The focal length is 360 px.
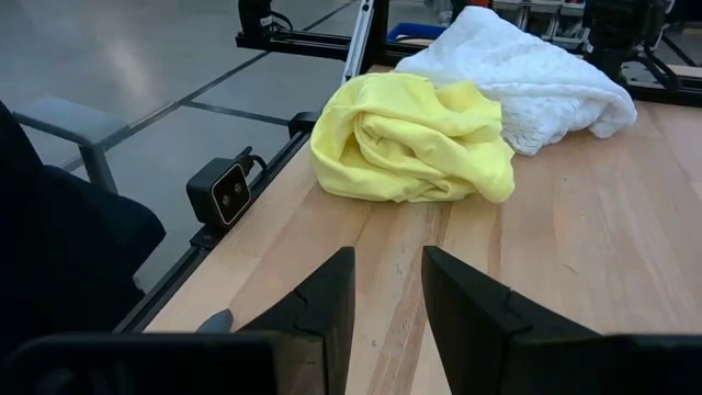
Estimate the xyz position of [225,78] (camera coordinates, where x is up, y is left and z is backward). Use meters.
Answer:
(0.900, 0.947, -2.634)

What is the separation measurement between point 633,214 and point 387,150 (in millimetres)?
246

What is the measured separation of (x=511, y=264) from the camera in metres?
0.292

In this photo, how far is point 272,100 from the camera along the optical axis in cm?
234.9

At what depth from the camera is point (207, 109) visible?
2.249 meters

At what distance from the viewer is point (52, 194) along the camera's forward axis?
642 millimetres

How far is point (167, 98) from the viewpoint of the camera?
7.743 ft

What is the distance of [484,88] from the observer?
41.1 cm

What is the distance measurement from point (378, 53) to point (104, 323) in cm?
67.1

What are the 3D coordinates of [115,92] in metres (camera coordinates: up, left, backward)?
(0.734, 1.633, -2.422)

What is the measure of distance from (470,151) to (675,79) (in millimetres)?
426

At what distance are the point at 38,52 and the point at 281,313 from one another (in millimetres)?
4095

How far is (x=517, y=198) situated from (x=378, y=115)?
0.543ft

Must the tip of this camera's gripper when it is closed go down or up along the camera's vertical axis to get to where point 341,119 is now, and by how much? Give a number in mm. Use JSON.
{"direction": "up", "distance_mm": 91}

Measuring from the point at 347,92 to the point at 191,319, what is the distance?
265 mm

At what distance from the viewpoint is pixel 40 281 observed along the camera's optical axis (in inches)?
22.17

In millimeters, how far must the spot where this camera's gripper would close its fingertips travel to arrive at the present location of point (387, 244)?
202

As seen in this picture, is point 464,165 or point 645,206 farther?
point 645,206

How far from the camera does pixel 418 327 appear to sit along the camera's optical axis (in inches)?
9.86

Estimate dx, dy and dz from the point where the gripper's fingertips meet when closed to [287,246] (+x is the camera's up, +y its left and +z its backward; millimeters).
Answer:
(-22, 66, -197)

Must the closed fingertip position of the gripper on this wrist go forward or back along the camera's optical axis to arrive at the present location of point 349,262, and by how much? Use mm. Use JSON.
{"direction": "back", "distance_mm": 18}

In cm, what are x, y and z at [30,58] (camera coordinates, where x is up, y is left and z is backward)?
(114.0, 261.7, -285.3)

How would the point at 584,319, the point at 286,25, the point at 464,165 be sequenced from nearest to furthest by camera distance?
1. the point at 584,319
2. the point at 464,165
3. the point at 286,25

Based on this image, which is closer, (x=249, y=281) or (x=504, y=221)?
(x=249, y=281)

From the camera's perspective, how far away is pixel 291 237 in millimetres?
314

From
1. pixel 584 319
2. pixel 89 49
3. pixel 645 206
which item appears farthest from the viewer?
pixel 89 49

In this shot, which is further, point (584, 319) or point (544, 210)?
point (544, 210)
